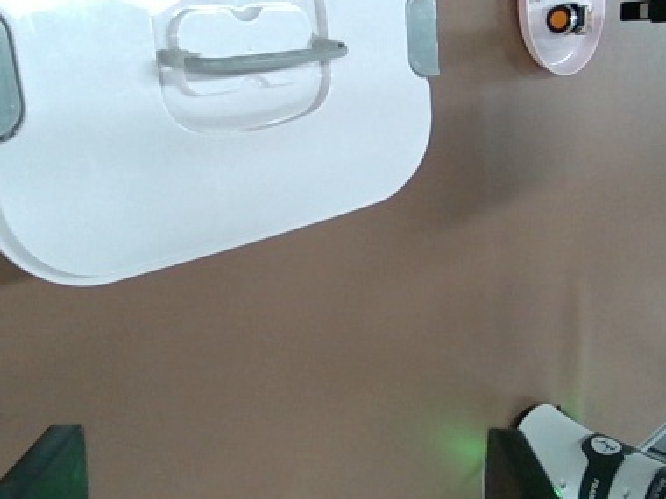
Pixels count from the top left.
Distance (the spot at (34, 90), the box near (176, 149)):
8.3 centimeters
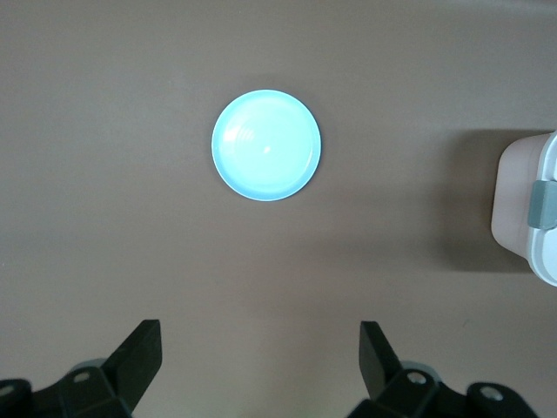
Distance (the box near (530, 206), the blue plate near (267, 144)):
40.3 centimeters
